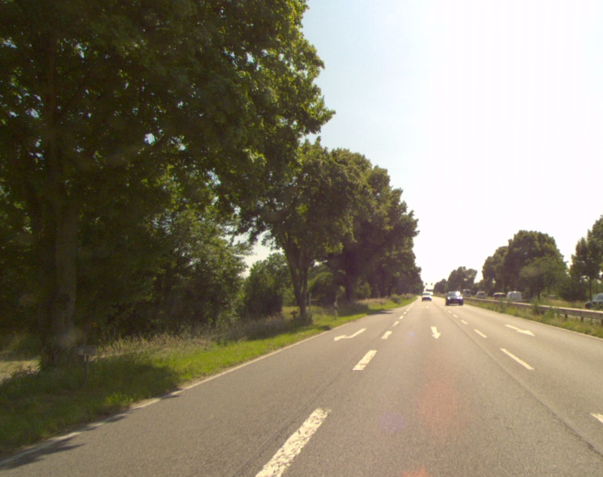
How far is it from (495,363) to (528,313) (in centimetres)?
1410

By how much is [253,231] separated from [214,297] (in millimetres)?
8668

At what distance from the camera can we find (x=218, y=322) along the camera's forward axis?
93.5 feet

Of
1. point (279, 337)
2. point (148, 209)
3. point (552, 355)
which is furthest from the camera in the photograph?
point (279, 337)

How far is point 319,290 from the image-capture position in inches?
2524

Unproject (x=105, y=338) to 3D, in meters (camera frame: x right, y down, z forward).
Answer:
(-4.23, 2.37, 11.16)

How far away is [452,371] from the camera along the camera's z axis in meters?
8.00

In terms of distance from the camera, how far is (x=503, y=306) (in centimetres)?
2714

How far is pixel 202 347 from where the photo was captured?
1570 cm

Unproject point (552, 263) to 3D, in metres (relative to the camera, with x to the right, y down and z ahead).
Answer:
(40.07, 3.50, 60.53)

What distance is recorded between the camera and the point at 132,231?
36.2 ft

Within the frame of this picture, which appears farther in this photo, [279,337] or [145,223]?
[279,337]

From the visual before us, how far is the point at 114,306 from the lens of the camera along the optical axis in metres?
10.8

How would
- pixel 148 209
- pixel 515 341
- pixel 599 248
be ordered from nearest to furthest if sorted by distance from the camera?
pixel 148 209, pixel 515 341, pixel 599 248

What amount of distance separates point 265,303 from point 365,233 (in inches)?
423

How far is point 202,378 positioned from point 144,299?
3.35 m

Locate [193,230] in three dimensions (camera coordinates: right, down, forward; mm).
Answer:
(-4966, -271, 23891)

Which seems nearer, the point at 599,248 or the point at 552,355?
the point at 552,355

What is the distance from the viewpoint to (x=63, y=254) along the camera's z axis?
33.8ft

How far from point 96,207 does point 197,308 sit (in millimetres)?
18667

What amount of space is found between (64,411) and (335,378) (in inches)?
165

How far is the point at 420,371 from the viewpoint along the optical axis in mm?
8243
